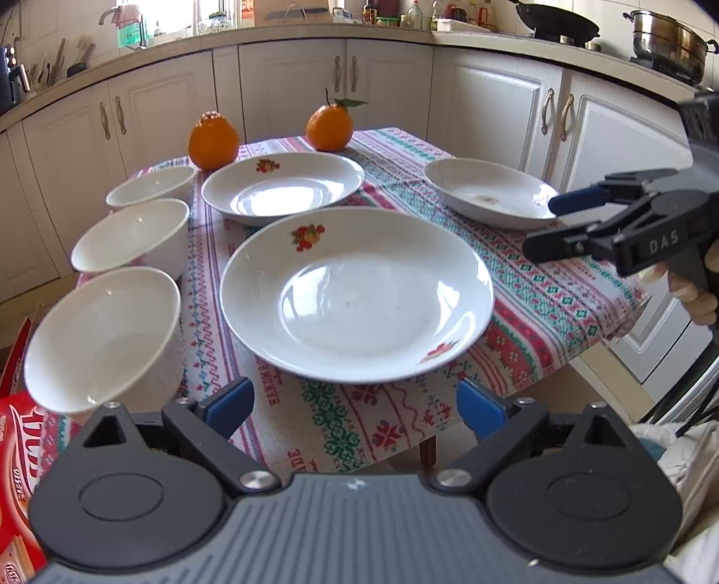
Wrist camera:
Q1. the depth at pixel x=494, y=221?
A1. about 304 millimetres

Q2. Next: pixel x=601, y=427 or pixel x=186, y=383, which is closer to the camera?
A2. pixel x=601, y=427

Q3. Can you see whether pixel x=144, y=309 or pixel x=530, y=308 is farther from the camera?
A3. pixel x=530, y=308

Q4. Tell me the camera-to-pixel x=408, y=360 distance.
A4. about 191 millimetres

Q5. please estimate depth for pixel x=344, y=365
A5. about 189 millimetres

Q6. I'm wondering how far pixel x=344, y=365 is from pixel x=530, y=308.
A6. about 151 millimetres

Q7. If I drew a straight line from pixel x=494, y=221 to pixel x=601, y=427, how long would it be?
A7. about 267 millimetres

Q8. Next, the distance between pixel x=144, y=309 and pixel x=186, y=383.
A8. about 53 millimetres

